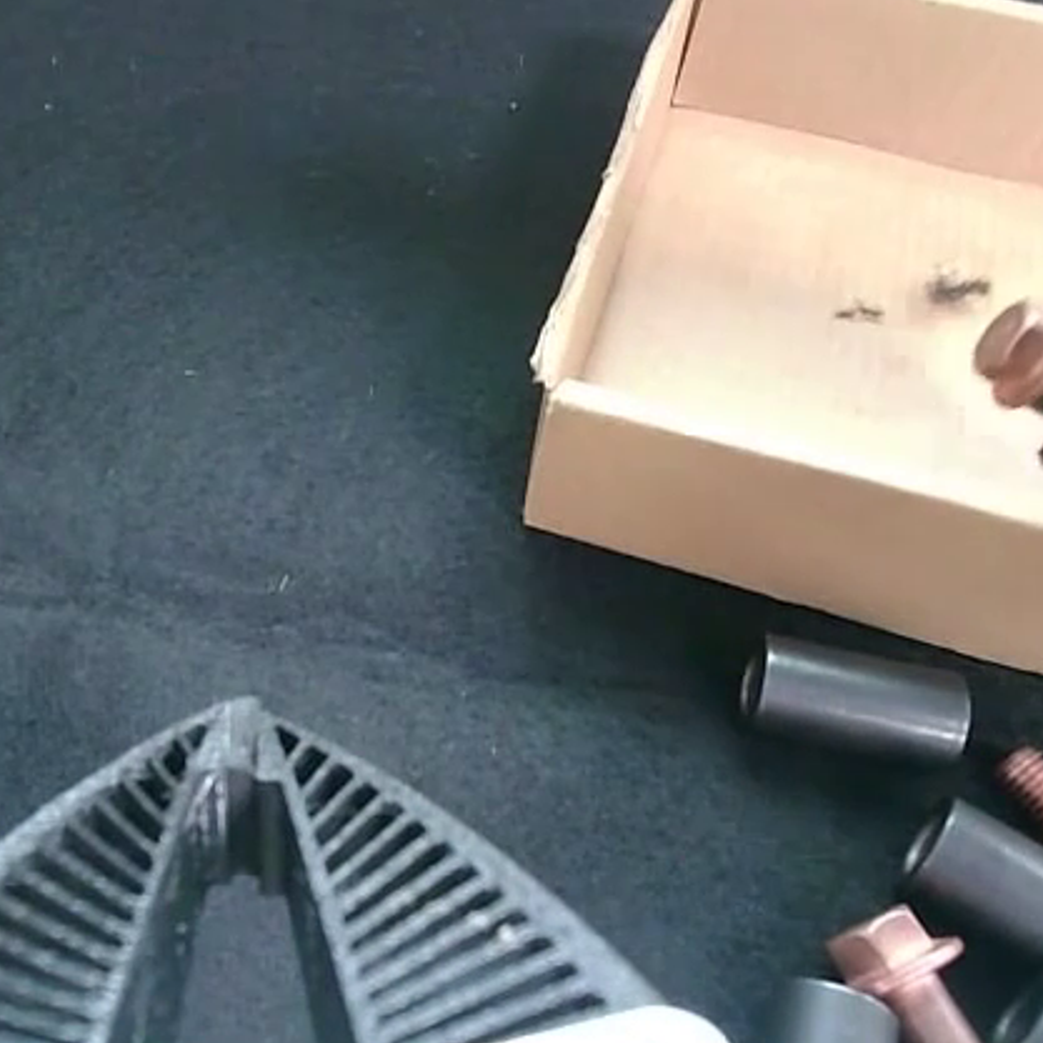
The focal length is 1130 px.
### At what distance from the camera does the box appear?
Approximately 7.6 inches.

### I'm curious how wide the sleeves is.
Approximately 0.6 inches.

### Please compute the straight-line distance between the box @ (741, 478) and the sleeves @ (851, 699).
Approximately 1.6 inches.

